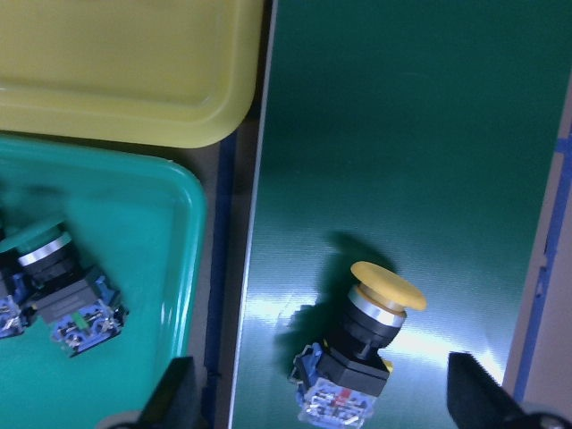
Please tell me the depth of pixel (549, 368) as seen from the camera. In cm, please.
Approximately 32.3 cm.

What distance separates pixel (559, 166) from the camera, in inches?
Approximately 11.5 in.

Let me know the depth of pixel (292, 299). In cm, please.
Approximately 21.0 cm.

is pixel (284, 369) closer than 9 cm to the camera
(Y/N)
N.

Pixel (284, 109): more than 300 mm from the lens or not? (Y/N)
N.

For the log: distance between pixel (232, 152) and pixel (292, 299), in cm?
Approximately 10.4 cm.

